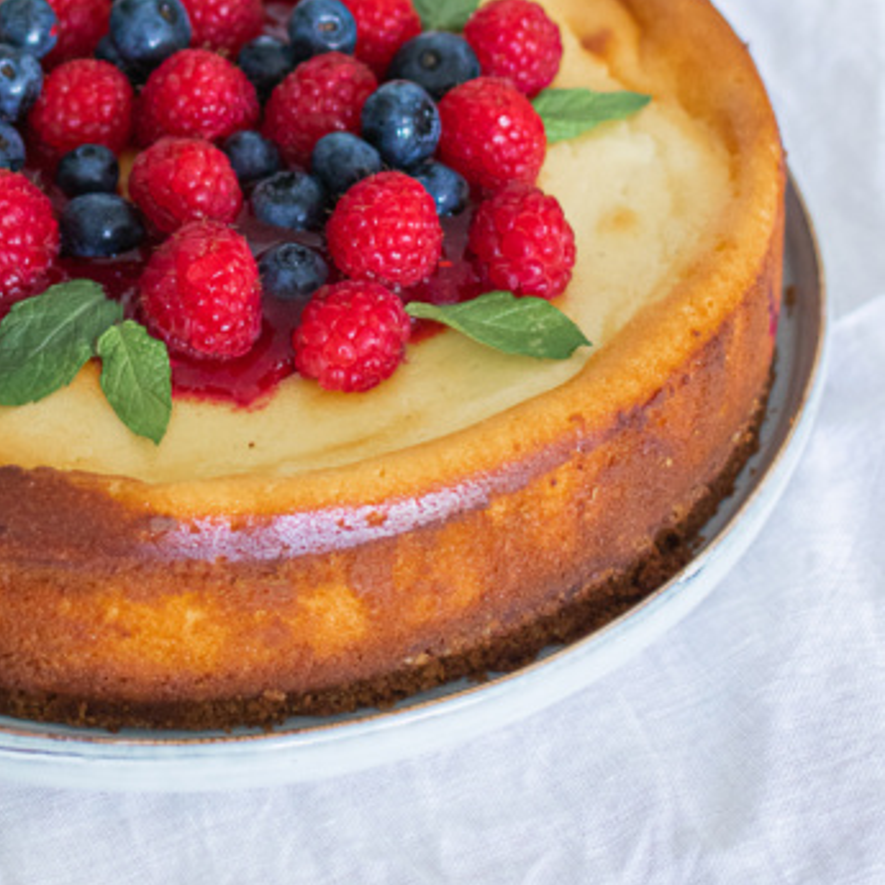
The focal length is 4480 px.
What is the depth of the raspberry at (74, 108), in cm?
86.0
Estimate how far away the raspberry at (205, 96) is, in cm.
85.9
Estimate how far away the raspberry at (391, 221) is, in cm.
82.9
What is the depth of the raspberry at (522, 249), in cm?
83.7
